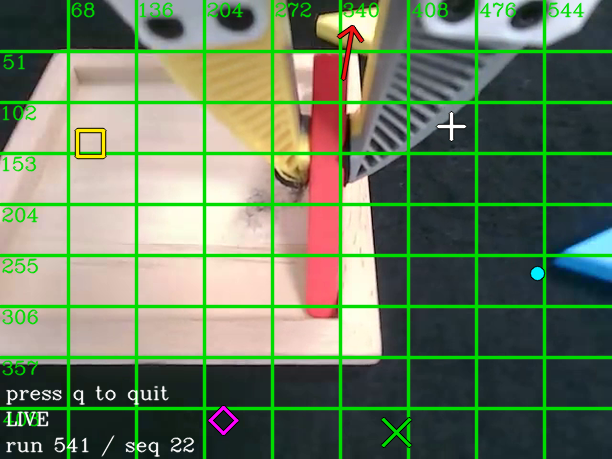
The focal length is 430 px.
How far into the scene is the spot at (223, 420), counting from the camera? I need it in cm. ~11.5 cm
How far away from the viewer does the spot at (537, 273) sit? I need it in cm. ~13.7 cm
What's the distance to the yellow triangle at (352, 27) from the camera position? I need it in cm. ~18.7 cm
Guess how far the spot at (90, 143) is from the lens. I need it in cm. ~15.8 cm
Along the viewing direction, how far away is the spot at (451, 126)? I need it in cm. ~16.4 cm
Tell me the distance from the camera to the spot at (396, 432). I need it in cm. ~11.4 cm
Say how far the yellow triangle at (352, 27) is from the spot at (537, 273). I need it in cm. ~12.5 cm
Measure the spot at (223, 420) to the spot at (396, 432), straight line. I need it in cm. ~4.6 cm
